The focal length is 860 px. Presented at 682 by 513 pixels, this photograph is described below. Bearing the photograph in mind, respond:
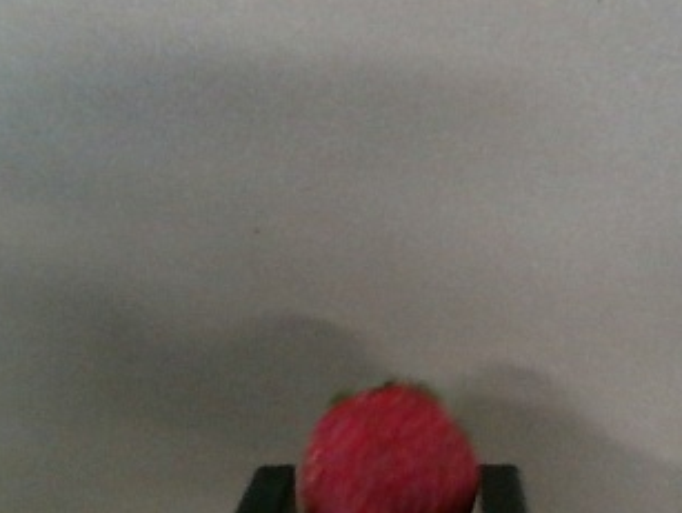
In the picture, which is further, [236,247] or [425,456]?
[236,247]

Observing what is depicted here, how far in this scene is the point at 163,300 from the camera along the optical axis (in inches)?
8.07

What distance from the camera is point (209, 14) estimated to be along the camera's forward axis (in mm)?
189

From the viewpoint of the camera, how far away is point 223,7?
0.616 feet

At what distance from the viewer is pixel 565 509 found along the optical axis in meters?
0.188

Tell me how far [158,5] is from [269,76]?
3.0 centimetres

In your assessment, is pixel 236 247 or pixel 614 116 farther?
pixel 236 247

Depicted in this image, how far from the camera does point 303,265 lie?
0.637 feet

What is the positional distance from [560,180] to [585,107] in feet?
0.053

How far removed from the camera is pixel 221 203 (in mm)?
197

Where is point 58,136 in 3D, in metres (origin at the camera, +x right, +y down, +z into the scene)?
(-0.064, -0.028, 0.204)

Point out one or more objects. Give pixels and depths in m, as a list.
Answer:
- dimpled red strawberry (387, 485): 0.146 m

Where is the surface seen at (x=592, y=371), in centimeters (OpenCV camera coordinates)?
(5.4, 2.5, 18.2)

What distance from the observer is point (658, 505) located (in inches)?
7.20

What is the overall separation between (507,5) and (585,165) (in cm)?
3.7

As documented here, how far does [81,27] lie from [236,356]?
82 millimetres

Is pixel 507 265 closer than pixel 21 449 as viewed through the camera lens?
Yes

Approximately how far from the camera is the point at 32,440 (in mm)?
222
